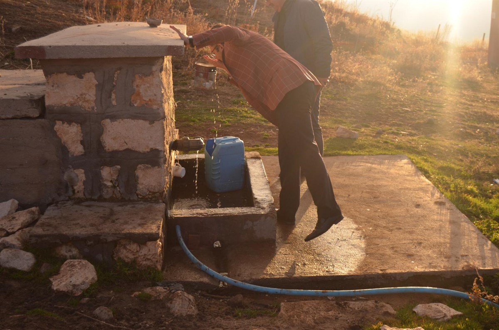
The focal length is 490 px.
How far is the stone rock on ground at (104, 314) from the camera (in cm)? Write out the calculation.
Edge pixels: (92, 313), (113, 313)
True size ~ 11.4 cm
Apparent size = 113 - 92 = 21 px
Distance = focal length * true size / apparent size = 490 * 11.4 / 21 = 266.0 cm
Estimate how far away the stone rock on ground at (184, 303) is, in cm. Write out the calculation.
Edge pixels: (166, 304), (196, 305)
True size ~ 18.1 cm
Apparent size = sqrt((196 - 166)**2 + (305 - 304)**2) = 30 px
Distance = focal length * true size / apparent size = 490 * 18.1 / 30 = 295.6 cm
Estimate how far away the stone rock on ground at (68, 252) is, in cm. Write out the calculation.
Edge pixels: (54, 252), (79, 251)
True size ~ 16.4 cm
Apparent size = sqrt((79 - 54)**2 + (252 - 251)**2) = 25 px
Distance = focal length * true size / apparent size = 490 * 16.4 / 25 = 321.4 cm
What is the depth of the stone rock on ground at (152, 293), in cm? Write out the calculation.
Edge pixels: (133, 292), (166, 296)
True size ~ 20.4 cm
Apparent size = sqrt((166 - 133)**2 + (296 - 292)**2) = 33 px
Distance = focal length * true size / apparent size = 490 * 20.4 / 33 = 302.9 cm
